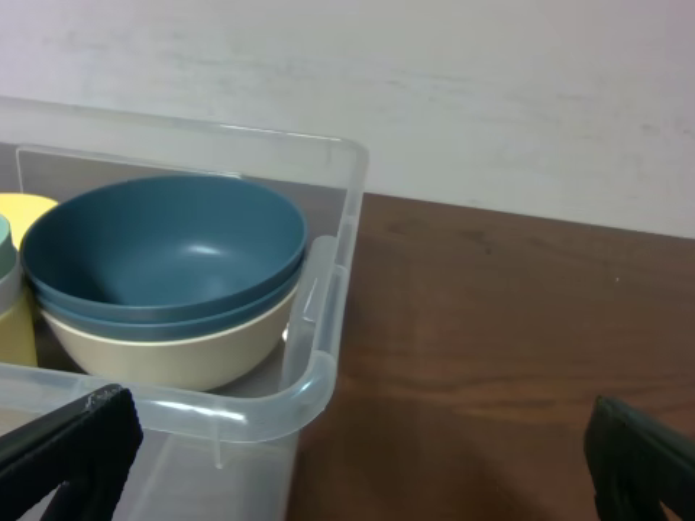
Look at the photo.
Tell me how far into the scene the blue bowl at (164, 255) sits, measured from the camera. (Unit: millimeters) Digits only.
358
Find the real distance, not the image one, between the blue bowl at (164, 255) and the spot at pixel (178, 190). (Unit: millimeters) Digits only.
51
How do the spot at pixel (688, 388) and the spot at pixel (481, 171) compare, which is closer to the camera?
spot at pixel (688, 388)
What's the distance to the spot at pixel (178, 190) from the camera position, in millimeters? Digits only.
351
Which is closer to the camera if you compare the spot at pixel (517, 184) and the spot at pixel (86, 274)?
spot at pixel (86, 274)
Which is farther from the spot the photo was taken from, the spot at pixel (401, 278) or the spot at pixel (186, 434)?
spot at pixel (401, 278)
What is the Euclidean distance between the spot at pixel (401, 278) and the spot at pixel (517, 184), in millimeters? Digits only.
224
